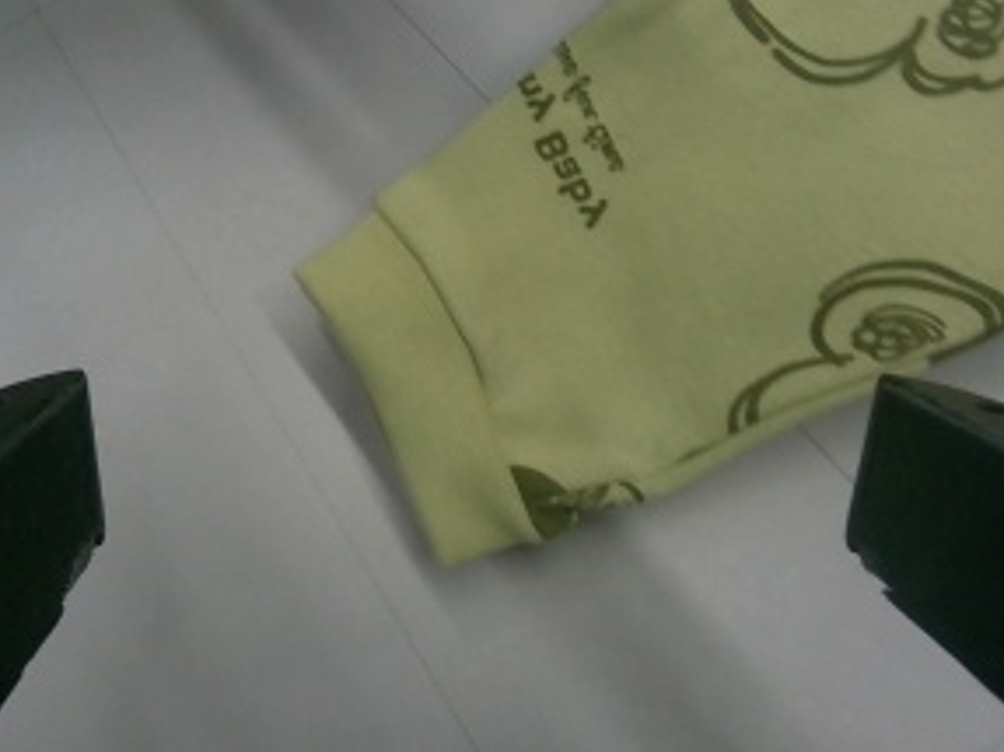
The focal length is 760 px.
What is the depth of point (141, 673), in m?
0.161
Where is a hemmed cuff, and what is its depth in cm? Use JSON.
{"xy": [432, 379], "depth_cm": 14.6}
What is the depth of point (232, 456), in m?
0.177
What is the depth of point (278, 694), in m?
0.155
